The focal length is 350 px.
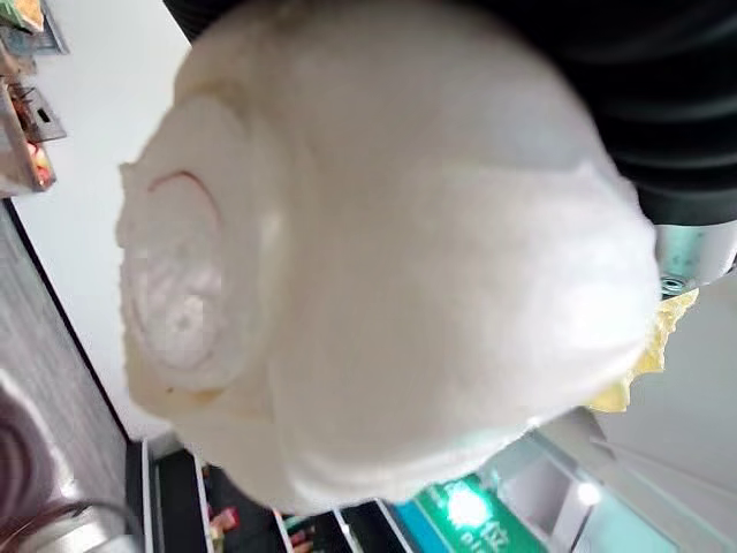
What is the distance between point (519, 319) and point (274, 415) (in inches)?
2.16

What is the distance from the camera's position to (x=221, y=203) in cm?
6.1

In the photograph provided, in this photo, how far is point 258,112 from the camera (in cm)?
5.9

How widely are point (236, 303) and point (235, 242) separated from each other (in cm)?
1.9

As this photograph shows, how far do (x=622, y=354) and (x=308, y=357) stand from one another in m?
0.06

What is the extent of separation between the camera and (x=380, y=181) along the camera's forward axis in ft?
0.18

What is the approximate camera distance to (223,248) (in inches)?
2.43

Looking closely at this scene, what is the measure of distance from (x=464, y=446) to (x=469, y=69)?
61mm

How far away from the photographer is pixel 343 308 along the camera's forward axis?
57 millimetres

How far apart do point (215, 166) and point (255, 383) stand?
45 mm

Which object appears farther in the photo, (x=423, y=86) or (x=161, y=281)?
(x=161, y=281)

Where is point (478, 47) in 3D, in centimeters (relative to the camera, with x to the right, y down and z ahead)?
(1.5, -3.7, 5.4)

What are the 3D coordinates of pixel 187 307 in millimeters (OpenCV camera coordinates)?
(-43, 4, 79)

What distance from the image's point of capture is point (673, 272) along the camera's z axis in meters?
0.10

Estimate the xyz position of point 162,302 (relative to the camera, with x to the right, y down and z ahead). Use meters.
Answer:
(-0.049, 0.003, 0.079)

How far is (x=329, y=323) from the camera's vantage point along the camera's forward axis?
0.192 feet

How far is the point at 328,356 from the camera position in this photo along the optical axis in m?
0.06

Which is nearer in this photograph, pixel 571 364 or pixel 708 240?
pixel 571 364

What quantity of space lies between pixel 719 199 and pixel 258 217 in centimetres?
8.6

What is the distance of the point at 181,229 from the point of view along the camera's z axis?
64 millimetres
